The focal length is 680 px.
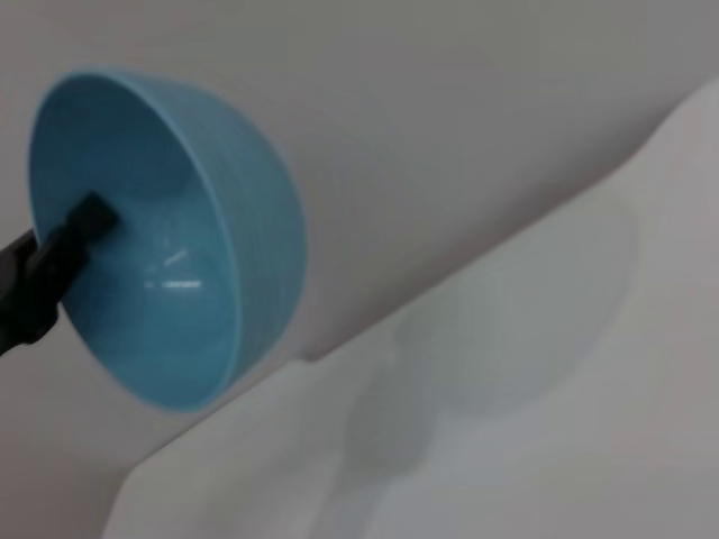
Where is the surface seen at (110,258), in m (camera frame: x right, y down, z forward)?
(-0.143, -0.007, 0.382)

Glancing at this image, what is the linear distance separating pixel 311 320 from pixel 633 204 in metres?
0.294

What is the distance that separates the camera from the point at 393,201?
0.476 m

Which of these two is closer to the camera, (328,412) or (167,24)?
(167,24)

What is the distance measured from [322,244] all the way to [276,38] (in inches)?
6.55

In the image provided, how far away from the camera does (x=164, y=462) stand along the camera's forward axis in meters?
0.779

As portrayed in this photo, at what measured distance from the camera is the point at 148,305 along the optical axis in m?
0.383

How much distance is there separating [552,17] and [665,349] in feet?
0.603

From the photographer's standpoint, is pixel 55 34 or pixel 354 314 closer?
pixel 55 34

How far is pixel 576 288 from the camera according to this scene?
1.255 ft

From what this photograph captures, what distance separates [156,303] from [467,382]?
188 millimetres

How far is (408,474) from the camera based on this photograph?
0.410 metres

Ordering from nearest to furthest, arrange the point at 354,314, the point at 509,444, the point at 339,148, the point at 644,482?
the point at 644,482 < the point at 509,444 < the point at 339,148 < the point at 354,314

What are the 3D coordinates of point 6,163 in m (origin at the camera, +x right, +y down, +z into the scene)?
(-0.261, -0.078, 0.497)

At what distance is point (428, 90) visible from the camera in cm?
40.8

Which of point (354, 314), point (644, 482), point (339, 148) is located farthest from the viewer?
point (354, 314)

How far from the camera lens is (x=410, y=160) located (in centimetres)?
44.8

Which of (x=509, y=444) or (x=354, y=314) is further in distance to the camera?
(x=354, y=314)

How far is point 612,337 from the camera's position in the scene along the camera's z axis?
34.2cm

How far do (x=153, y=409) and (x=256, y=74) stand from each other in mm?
453

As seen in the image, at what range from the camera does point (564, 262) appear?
404mm

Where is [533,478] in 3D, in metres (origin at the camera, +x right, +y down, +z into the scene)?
(0.080, 0.100, 0.331)

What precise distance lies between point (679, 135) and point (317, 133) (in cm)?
21.6
